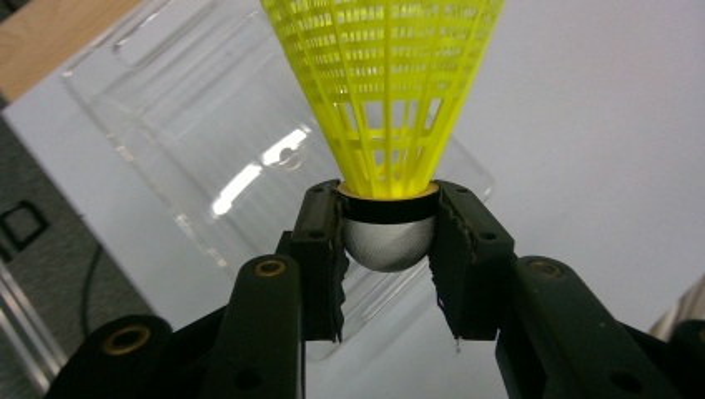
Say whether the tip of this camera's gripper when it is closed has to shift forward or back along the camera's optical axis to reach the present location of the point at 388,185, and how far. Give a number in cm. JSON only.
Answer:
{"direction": "back", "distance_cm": 2.0}

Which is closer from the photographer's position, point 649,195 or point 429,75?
point 429,75

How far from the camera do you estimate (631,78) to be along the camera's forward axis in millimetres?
304

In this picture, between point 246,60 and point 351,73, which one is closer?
point 351,73

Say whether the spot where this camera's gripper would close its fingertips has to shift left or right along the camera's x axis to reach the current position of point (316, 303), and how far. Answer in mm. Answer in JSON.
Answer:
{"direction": "left", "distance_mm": 18}

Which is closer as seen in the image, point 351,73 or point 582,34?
point 351,73

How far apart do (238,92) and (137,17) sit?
117mm

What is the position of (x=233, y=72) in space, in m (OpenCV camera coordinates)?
(-0.101, -0.110, 0.311)

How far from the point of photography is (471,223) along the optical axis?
81 mm

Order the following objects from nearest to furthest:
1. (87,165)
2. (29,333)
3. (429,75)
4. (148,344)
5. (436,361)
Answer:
(148,344), (429,75), (436,361), (87,165), (29,333)

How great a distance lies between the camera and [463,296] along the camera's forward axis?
7.6cm

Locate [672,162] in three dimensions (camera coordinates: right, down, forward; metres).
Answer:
(0.266, -0.030, 0.294)

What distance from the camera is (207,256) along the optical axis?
291mm

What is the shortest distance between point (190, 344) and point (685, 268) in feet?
1.210

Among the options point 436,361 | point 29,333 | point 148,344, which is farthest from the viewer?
point 29,333

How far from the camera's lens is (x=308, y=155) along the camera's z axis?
0.980 feet

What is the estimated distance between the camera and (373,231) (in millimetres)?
94

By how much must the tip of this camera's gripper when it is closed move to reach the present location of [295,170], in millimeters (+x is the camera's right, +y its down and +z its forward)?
(-57, -30, 185)

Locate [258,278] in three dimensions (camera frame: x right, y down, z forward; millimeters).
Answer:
(-17, 15, 68)

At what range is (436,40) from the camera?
0.073 meters

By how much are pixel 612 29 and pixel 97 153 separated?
455 mm

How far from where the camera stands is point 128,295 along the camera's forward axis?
91.2 centimetres

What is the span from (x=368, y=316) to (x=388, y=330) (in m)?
0.018

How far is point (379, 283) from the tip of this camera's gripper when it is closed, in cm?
18.2

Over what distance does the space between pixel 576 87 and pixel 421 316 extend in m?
0.232

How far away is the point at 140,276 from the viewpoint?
29.1 cm

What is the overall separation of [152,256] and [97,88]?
155 millimetres
